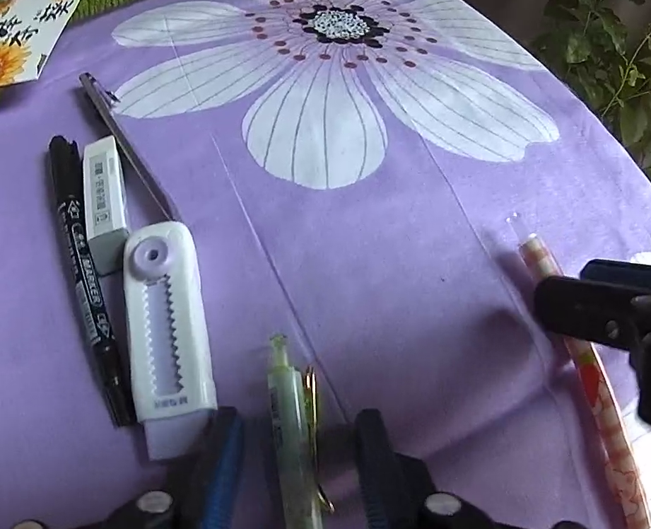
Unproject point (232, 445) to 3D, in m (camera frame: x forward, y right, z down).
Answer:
(0.098, -0.023, 0.044)

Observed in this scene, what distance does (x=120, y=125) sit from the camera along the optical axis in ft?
0.603

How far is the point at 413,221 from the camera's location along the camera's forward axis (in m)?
0.162

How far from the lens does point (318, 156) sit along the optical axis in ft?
0.577

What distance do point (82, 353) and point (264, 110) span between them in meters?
0.129

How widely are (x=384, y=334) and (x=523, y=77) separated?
184mm

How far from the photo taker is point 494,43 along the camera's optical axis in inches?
9.27

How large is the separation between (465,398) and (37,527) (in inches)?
4.86

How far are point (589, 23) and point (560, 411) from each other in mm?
431

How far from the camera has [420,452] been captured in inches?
4.76

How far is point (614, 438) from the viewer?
11.7 cm

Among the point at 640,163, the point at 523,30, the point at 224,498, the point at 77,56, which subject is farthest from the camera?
the point at 523,30

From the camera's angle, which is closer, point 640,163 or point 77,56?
point 77,56

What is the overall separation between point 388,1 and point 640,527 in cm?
31.2

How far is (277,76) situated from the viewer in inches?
7.97

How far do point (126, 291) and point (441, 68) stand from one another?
0.192 m

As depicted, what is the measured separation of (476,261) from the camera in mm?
155

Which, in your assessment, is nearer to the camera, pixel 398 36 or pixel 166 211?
pixel 166 211

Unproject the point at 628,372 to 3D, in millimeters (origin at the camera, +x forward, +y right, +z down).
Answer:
(135, 119, 38)

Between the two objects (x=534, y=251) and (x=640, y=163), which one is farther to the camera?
(x=640, y=163)

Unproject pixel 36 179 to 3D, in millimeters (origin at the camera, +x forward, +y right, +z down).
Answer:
(167, -133, -43)

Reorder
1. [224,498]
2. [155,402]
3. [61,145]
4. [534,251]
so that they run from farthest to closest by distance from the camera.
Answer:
[61,145] → [534,251] → [155,402] → [224,498]

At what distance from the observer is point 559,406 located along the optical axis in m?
0.129
